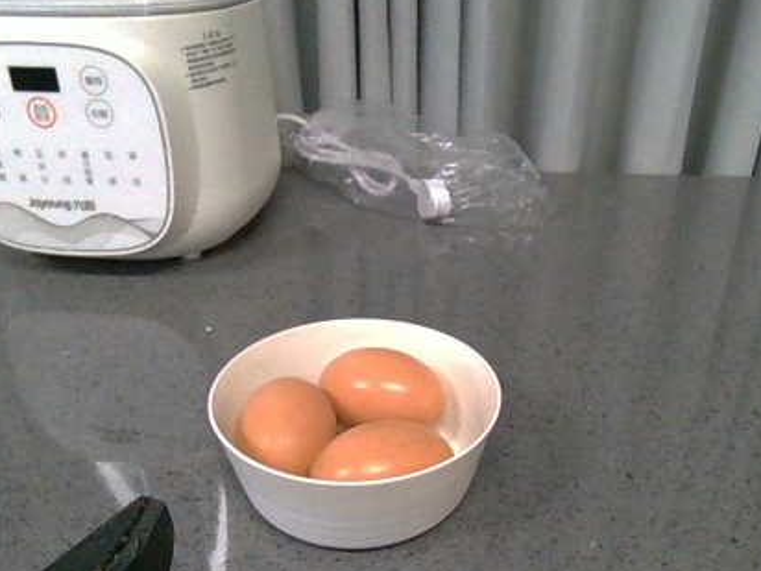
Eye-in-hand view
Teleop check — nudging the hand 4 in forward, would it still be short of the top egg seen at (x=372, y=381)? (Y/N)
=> Y
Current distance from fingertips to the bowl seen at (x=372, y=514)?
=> 6.9 in
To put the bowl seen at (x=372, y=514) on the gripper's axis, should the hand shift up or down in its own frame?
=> Down
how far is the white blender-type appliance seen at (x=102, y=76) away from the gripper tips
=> 16.4 in
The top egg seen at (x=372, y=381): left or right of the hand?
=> Left
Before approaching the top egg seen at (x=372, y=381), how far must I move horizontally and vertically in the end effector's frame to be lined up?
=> Left 0.8 in and down 4.1 in
